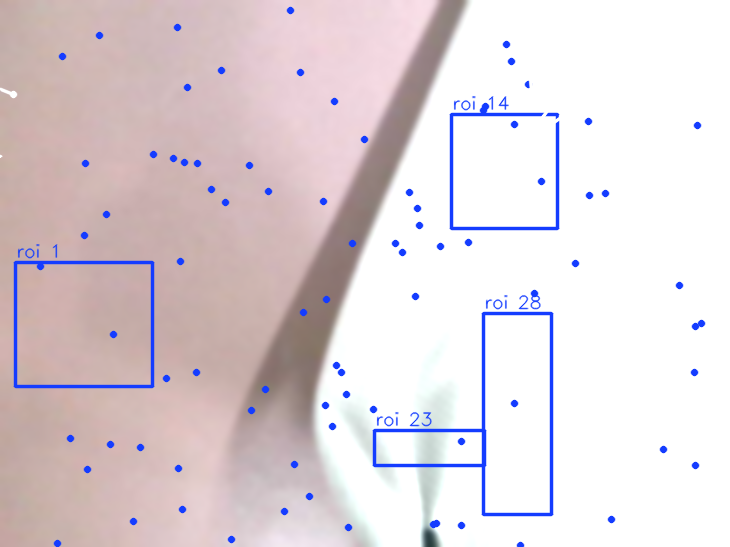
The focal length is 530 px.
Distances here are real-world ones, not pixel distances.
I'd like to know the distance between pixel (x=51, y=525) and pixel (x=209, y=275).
Around 85 mm.

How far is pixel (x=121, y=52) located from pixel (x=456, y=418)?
Around 141 mm.

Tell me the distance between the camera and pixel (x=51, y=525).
Around 153 mm.

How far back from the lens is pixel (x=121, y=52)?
Around 149 mm.

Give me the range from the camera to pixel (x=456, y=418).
Around 154 mm.

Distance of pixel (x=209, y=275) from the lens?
Around 156 mm.

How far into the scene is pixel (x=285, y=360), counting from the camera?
Around 162 mm.

